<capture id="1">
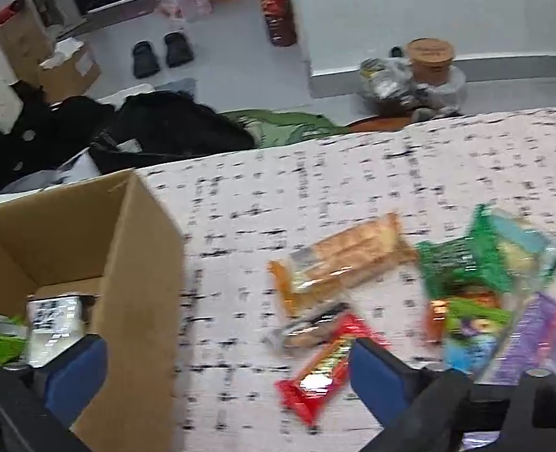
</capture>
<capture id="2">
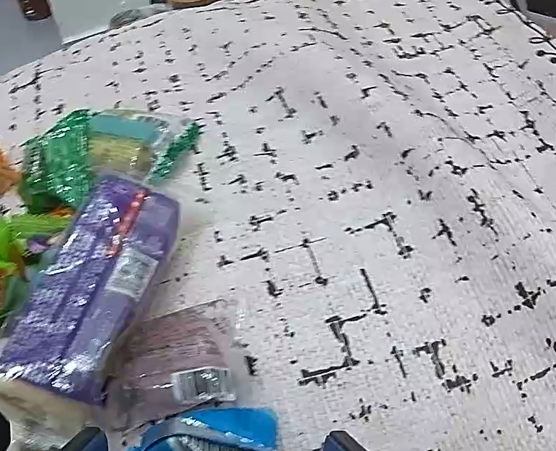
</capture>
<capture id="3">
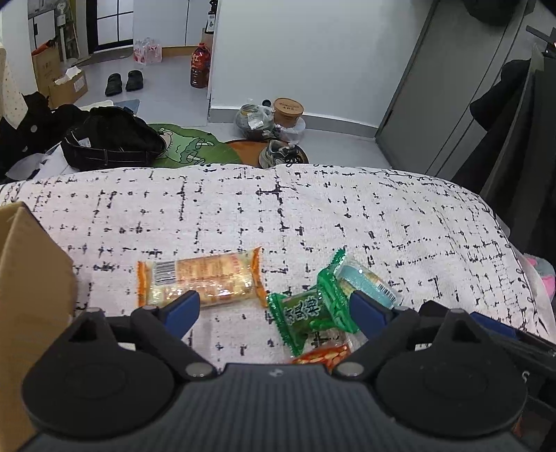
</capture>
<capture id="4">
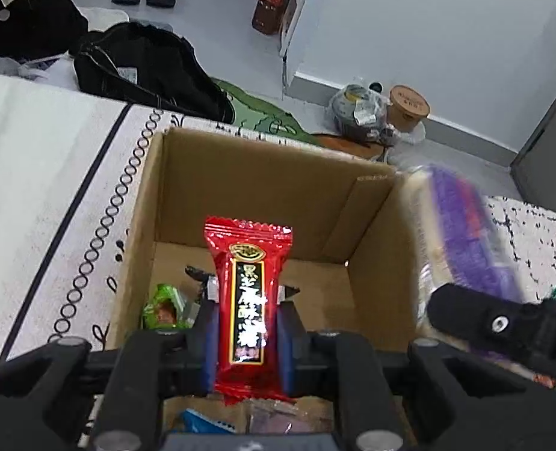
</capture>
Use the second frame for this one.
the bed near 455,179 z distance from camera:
231 mm
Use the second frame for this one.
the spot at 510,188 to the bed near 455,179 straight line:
26 mm
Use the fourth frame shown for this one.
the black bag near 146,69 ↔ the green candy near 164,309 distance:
783 mm
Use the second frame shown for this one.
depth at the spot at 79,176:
253 mm
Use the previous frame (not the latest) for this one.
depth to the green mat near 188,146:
992 mm
